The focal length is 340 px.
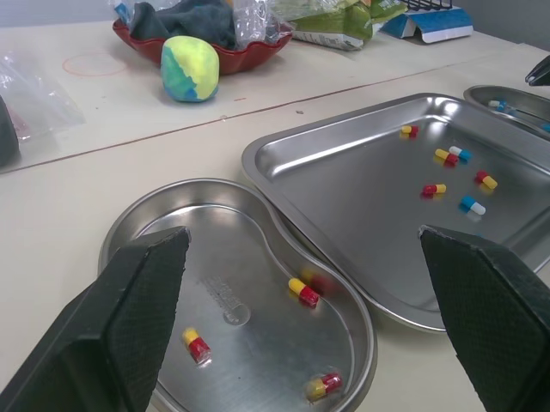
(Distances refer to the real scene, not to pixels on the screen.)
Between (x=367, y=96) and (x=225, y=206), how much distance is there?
28.1 cm

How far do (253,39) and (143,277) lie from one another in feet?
1.373

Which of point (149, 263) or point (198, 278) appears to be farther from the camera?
point (198, 278)

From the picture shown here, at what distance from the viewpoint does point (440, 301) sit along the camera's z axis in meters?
0.089

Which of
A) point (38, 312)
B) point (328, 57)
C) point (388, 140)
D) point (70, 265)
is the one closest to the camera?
point (38, 312)

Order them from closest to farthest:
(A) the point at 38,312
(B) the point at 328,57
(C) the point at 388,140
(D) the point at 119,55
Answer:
(A) the point at 38,312 < (C) the point at 388,140 < (D) the point at 119,55 < (B) the point at 328,57

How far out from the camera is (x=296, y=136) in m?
0.305

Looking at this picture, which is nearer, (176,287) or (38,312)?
(176,287)

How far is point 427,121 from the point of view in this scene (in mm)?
402

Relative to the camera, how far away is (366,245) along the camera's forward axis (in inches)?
9.49

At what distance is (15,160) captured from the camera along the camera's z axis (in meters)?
0.278

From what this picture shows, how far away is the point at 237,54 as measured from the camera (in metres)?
0.406

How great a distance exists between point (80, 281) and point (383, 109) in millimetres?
322

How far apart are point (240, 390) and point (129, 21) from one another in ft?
1.480

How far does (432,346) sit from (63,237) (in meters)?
0.234

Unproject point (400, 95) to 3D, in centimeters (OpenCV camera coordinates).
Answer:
(16.6, -15.0, 45.0)

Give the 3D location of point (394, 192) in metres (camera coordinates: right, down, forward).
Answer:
(0.101, -0.013, 0.291)

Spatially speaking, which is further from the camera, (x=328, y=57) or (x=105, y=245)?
(x=328, y=57)

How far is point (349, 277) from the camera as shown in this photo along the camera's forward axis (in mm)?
191

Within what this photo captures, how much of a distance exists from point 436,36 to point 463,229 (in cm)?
54.9

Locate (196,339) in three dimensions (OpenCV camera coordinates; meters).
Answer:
(-0.042, 0.068, 0.173)

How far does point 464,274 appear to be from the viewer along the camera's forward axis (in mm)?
77

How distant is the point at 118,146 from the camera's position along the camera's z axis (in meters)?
0.305
